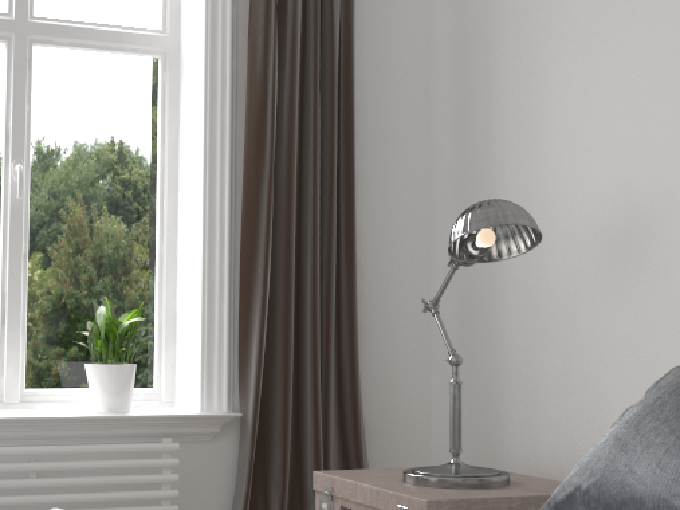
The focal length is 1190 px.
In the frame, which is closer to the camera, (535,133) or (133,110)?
(535,133)

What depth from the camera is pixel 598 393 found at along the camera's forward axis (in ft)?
10.8

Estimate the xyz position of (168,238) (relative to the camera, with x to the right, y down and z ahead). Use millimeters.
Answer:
(-600, -59, 4132)

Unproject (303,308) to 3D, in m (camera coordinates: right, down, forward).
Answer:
(-0.12, 0.17, 3.89)

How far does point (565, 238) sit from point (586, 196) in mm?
150

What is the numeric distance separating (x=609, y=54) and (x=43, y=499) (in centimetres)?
206

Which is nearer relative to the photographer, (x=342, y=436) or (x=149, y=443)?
(x=149, y=443)

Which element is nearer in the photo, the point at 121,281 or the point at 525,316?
the point at 525,316

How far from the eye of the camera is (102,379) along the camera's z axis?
12.3 ft

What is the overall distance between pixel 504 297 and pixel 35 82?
173 cm

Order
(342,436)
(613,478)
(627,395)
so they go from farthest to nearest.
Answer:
(342,436), (627,395), (613,478)

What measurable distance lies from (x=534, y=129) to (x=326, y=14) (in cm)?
83

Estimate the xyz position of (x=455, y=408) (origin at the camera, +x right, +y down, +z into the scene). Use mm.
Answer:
(292, 391, 3049)

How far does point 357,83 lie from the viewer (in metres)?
4.12

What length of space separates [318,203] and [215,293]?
45 centimetres

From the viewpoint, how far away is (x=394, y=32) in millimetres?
4194

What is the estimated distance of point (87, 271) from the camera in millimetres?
4041

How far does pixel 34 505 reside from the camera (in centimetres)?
357

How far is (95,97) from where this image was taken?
13.4ft

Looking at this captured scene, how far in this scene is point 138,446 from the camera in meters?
3.60

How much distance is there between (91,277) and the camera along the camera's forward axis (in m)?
4.04

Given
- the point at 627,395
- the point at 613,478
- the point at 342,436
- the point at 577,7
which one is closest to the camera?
the point at 613,478

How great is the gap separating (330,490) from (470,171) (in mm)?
1296
